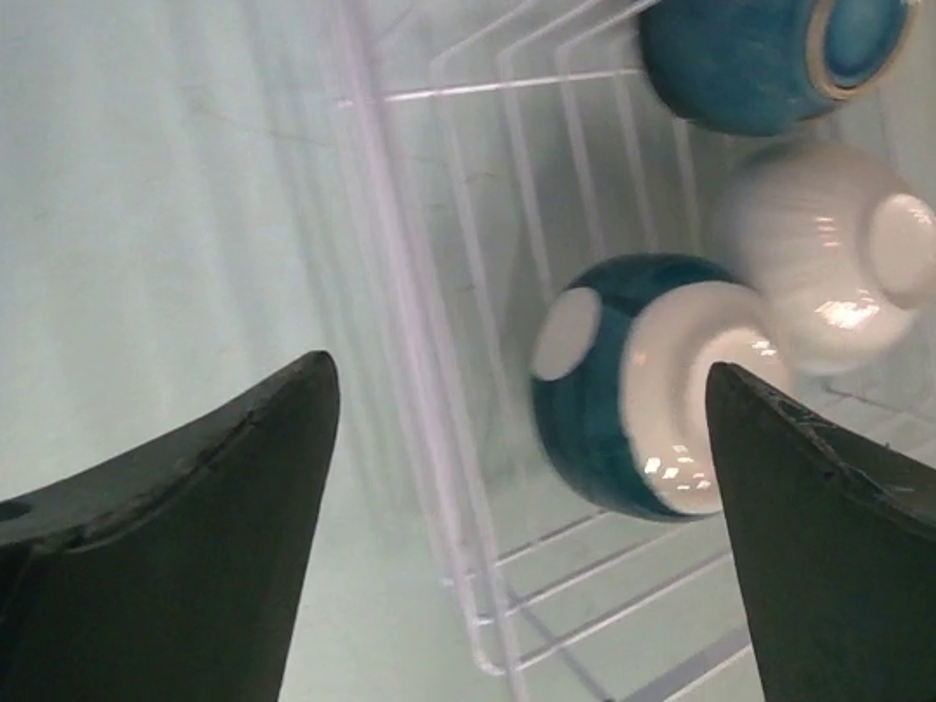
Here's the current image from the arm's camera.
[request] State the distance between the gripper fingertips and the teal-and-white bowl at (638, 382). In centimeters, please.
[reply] roughly 13.2 cm
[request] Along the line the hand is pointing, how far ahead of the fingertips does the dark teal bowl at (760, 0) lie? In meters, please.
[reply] Around 0.176 m to go.
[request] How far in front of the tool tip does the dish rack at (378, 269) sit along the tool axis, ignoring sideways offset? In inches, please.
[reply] Looks like 4.8 in.
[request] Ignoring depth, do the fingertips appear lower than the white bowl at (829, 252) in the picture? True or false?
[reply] True.
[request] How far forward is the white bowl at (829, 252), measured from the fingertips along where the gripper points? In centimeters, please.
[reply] Around 13.6 cm forward.
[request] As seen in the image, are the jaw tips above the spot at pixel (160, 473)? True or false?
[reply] True.
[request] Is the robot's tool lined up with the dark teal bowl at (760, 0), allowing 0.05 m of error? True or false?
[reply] false
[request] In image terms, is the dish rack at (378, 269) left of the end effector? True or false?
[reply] true
